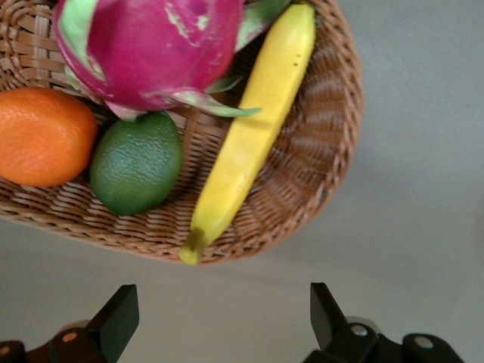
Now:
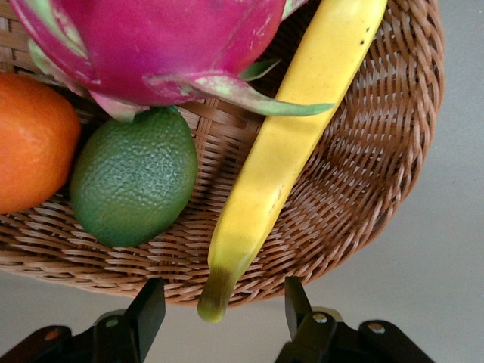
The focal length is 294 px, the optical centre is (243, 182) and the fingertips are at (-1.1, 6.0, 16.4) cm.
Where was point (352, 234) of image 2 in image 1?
[301, 208]
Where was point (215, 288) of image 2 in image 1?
[192, 240]
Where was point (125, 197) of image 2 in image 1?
[129, 175]
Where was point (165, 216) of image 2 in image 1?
[159, 191]
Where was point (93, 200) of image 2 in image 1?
[106, 177]
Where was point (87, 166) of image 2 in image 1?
[102, 153]
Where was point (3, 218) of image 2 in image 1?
[41, 192]
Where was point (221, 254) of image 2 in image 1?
[199, 219]
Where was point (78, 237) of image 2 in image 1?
[94, 209]
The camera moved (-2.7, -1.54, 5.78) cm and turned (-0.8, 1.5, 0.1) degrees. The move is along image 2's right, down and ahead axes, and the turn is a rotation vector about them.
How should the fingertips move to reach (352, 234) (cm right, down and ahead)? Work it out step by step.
Same point in image 1: (301, 208)
Lens distortion: small
Without the rotation = (301, 208) rotated by (0.8, -1.5, -0.1) degrees = (293, 204)
Shift in x = 293 - 352 = -59 px
Pixels from centre = 293 - 243 = 50 px
Depth = (focal length × move right - pixels from centre × move ahead) / shift = (294 × (-2.7) - 50 × 5.78) / (-59) = (-793.8 - 289) / (-59) = -1082.8 / (-59) = 18.4 cm
Right of the camera = (x - centre x) × depth / focal length = (352 - 243) × 18.4 / 294 = 6.8 cm
Down from the camera = (y - centre y) × depth / focal length = (234 - 182) × 18.4 / 294 = 3.3 cm
Offset = (right, down, depth) - fingertips = (6.8, 3.3, 18.4) - (-1.1, 6.0, 16.4) = (7.9, -2.7, 2.0) cm
Is that point where the fingertips would close? no
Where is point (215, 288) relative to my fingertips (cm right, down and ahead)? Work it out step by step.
Same point in image 1: (192, 240)
Lens distortion: small
Without the rotation = (192, 240) rotated by (0.8, -1.5, -0.1) degrees = (184, 236)
Shift in y = 236 - 288 = -52 px
Pixels from centre = 236 - 182 = 54 px
Depth = (focal length × move down - pixels from centre × move ahead) / shift = (294 × (-1.54) - 54 × 5.78) / (-52) = (-452.76 - 312.12) / (-52) = -764.88 / (-52) = 14.7 cm
Right of the camera = (x - centre x) × depth / focal length = (215 - 243) × 14.7 / 294 = -1.4 cm
Down from the camera = (y - centre y) × depth / focal length = (288 - 182) × 14.7 / 294 = 5.3 cm
Offset = (right, down, depth) - fingertips = (-1.4, 5.3, 14.7) - (-1.1, 6.0, 16.4) = (-0.3, -0.7, -1.7) cm
Is that point where the fingertips would close? yes
